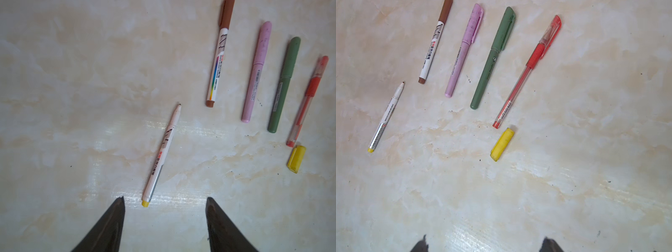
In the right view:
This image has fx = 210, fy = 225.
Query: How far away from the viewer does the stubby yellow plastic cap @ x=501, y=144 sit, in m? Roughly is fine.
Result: Approximately 0.25 meters
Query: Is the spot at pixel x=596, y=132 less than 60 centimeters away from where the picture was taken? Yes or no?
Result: Yes
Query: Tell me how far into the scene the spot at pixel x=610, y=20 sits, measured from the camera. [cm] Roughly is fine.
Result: Approximately 25 centimeters
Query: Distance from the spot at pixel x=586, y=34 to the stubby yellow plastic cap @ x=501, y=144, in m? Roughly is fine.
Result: Approximately 0.16 meters
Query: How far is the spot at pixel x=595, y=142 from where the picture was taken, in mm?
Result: Approximately 230 millimeters
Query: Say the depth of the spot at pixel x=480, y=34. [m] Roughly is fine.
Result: Approximately 0.31 meters
